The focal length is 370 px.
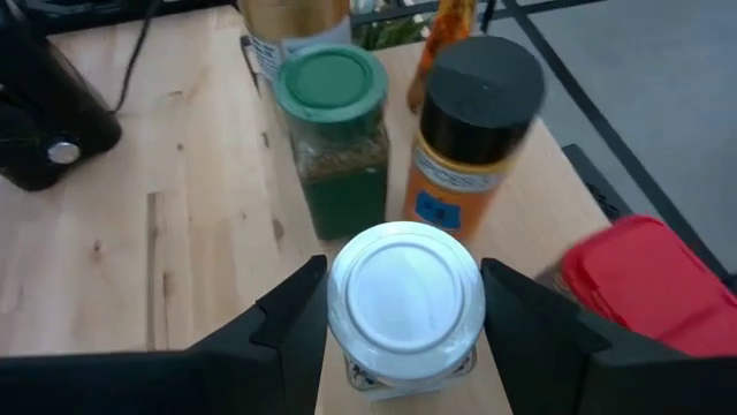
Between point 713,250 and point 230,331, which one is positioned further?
point 713,250

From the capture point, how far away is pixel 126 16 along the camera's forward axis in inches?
22.05

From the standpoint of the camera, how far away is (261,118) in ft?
1.534

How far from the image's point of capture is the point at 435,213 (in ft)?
0.600

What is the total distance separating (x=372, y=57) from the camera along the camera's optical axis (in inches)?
5.87

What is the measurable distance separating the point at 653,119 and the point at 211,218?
1.737 meters

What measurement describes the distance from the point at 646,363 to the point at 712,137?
6.284 ft

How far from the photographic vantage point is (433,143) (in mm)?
145

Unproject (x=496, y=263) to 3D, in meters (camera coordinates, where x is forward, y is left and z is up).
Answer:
(0.102, -0.035, -0.015)

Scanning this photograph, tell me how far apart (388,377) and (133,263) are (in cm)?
37.5

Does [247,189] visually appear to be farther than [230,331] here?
Yes

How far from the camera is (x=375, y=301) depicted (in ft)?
0.328

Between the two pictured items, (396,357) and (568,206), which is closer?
(396,357)

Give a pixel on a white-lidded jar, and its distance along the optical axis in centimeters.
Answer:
[403, 302], 9.9 centimeters

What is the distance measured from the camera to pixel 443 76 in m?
0.137

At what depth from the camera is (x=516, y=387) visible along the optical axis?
3.22 inches

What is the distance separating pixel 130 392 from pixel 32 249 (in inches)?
18.81

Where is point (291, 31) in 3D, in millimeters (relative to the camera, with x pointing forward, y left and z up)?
(183, 39, 88)
